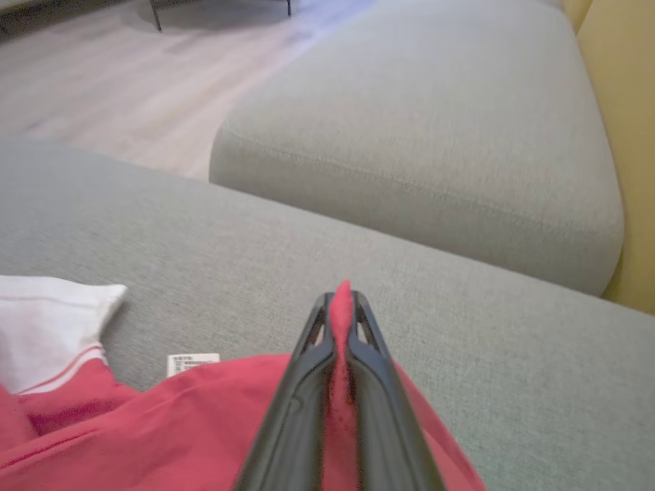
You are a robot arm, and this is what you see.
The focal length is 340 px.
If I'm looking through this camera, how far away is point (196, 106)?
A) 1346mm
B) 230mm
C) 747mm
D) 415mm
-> A
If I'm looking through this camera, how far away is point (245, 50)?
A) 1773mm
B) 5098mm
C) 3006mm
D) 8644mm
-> A
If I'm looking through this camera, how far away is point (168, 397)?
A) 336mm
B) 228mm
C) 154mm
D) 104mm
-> C
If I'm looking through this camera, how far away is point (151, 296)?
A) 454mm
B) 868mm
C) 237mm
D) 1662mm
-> C
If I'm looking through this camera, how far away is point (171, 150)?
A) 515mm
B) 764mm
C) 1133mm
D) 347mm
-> C
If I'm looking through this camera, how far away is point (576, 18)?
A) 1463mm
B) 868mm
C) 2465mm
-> B
